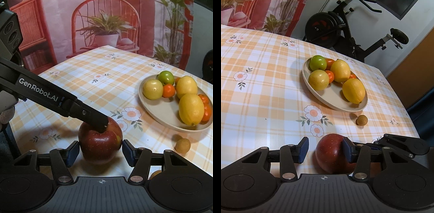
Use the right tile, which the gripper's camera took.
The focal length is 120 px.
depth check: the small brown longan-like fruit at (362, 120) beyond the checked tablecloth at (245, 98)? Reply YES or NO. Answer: YES.
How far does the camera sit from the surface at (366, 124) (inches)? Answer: 11.9
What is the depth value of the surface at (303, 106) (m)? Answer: 0.240
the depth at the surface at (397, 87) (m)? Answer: 0.849
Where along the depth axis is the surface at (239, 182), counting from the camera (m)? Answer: 0.042
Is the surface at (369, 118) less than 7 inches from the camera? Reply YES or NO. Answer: NO.
